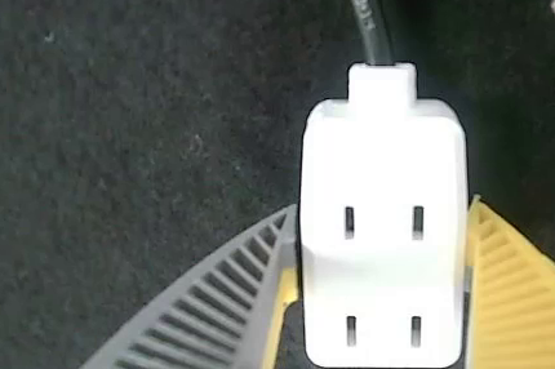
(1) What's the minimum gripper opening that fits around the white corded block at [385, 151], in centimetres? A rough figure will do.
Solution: approx. 3 cm
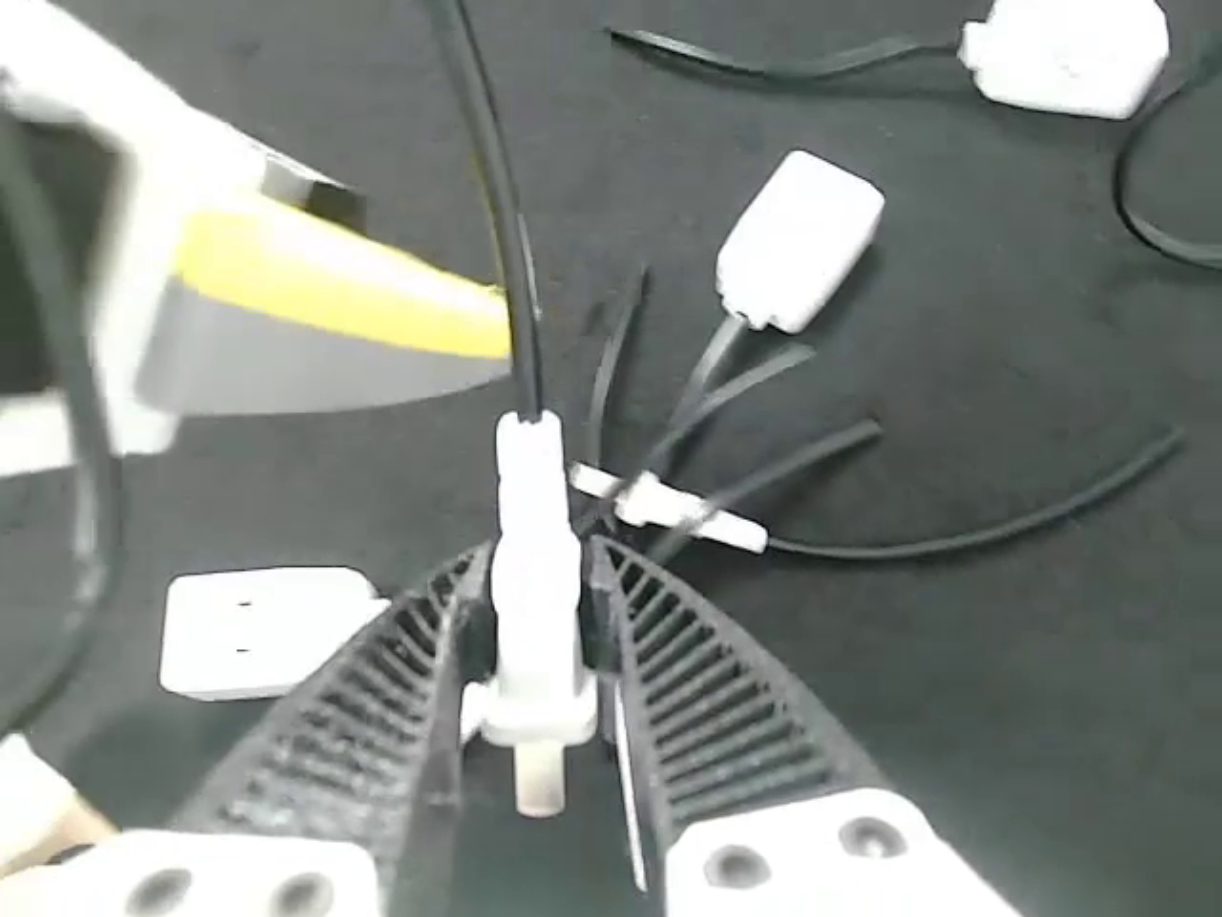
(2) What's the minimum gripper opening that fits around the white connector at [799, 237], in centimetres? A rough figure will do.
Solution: approx. 4 cm
